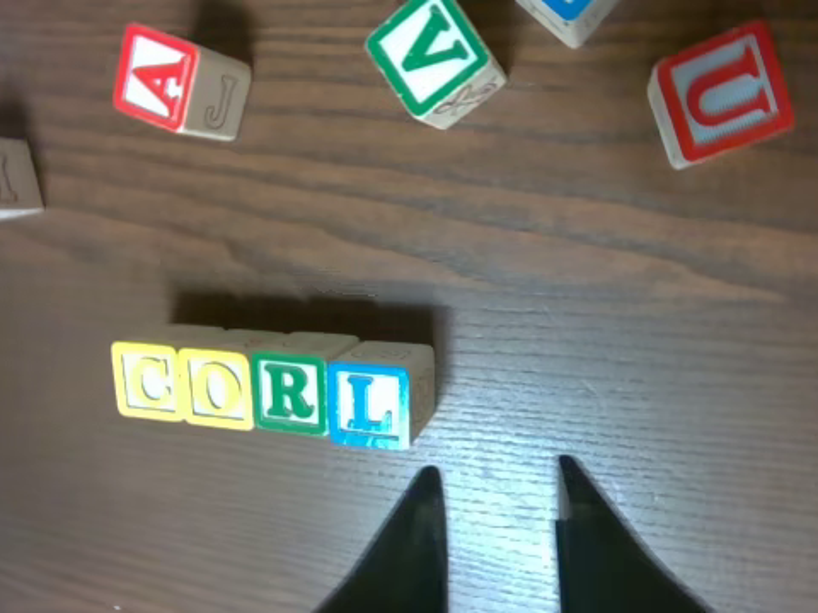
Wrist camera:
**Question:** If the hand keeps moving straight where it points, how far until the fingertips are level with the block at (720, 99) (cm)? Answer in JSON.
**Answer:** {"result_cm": 8.8}

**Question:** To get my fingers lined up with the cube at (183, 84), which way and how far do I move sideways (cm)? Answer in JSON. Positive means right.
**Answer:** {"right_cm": -10.0}

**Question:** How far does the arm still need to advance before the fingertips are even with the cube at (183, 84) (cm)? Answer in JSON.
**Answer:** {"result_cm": 12.4}

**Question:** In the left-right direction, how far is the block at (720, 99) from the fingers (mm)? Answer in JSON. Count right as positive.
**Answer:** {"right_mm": 64}

